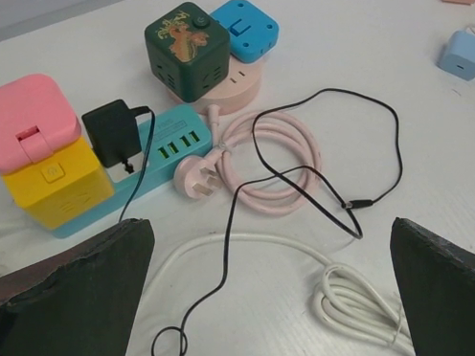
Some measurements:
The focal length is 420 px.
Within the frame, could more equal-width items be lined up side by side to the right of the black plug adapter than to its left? Yes.
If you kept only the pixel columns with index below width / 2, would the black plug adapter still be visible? Yes.
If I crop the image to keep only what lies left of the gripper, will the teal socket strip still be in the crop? Yes.
